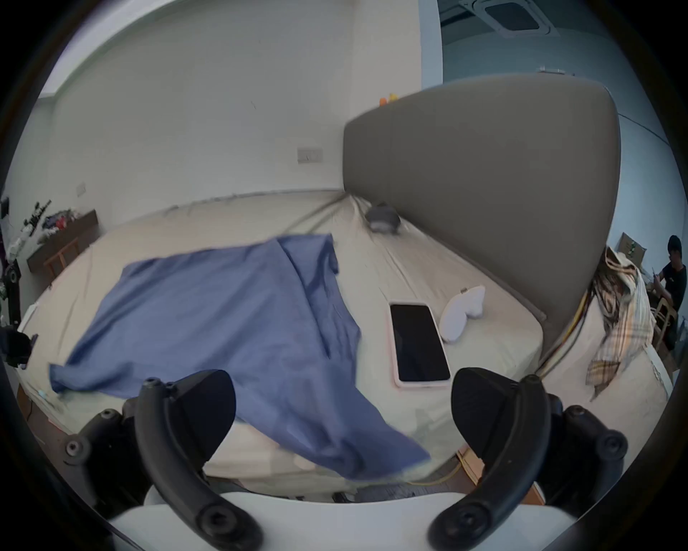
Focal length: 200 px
**For this image, determine the depth of the surface at x=261, y=419. Use cm. Roughly is fine. Digits only.**
16

**Between the surface at x=261, y=419 and the surface at x=503, y=375, how far is it? Use cm. Roughly is fine. Digits only.**
31

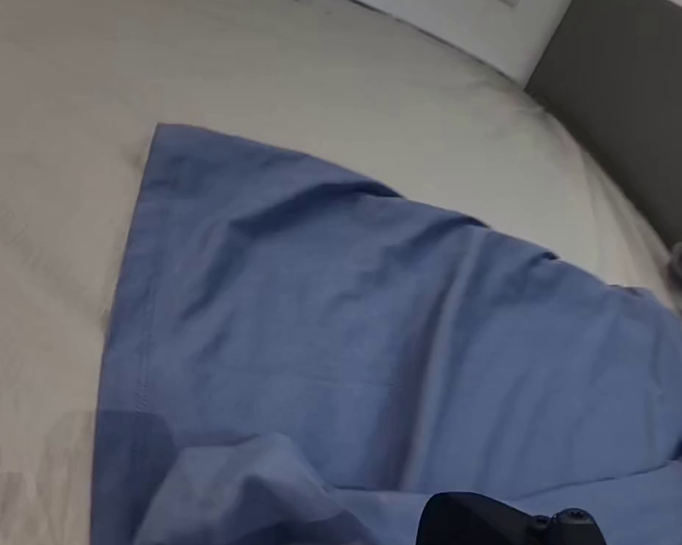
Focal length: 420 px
**For this image, determine the depth of the surface at x=497, y=352. Use cm. Roughly is fine. Digits only.**
26

**Between the surface at x=26, y=528 and the surface at x=80, y=503, how far is it? Use cm. Roughly is fine. Digits only.**
2

